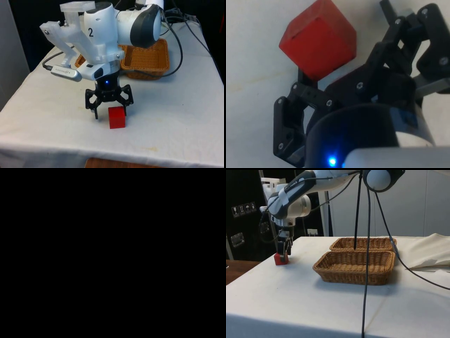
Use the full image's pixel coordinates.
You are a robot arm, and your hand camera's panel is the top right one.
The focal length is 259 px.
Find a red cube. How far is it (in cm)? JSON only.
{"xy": [318, 43], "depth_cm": 21.6}
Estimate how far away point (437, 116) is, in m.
0.31
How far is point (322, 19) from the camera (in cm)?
20.4
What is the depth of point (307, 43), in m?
0.22
